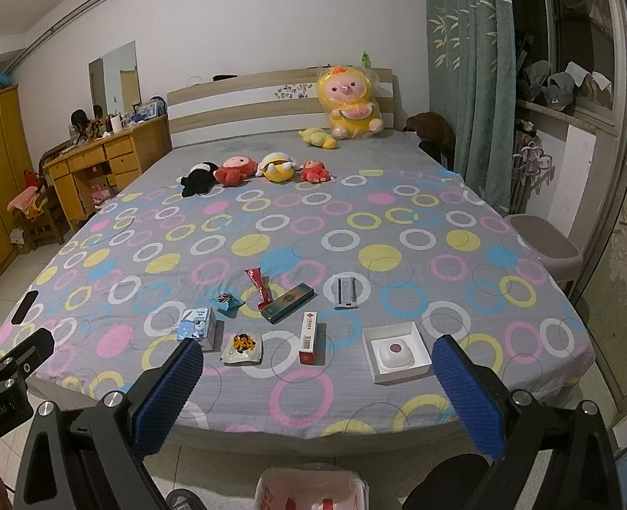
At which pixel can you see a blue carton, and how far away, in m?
(198, 328), 0.483 m

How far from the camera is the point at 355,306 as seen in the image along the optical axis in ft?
1.86

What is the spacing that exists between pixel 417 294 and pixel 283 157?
33.84 inches

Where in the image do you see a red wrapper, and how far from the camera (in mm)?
(260,286), 595 mm

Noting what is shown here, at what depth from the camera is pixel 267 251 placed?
749 mm

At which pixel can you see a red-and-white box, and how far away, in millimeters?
(309,344), 452 millimeters

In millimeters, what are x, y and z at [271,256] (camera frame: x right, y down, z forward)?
(-108, 3, 730)

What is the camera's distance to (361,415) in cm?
38.2

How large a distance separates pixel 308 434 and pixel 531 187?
59.77 inches

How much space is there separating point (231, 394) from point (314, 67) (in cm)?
210.2

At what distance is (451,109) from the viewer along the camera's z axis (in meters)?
1.51

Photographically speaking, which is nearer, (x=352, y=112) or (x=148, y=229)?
(x=148, y=229)

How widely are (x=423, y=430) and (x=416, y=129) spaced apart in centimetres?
175.4

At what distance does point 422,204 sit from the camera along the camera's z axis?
92.1cm

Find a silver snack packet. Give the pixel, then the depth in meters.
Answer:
[242,348], 0.474 meters

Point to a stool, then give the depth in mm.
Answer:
(544, 246), 767 mm

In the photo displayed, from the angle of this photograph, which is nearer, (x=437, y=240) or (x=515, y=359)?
(x=515, y=359)

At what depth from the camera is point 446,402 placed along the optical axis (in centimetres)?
37.6

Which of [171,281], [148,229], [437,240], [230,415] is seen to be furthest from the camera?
[148,229]

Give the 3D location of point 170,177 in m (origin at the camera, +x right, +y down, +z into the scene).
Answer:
(-0.803, -0.439, 1.412)

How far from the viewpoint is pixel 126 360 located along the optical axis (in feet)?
1.51

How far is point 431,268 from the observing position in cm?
64.6

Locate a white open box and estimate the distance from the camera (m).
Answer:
[394,351], 0.445 m
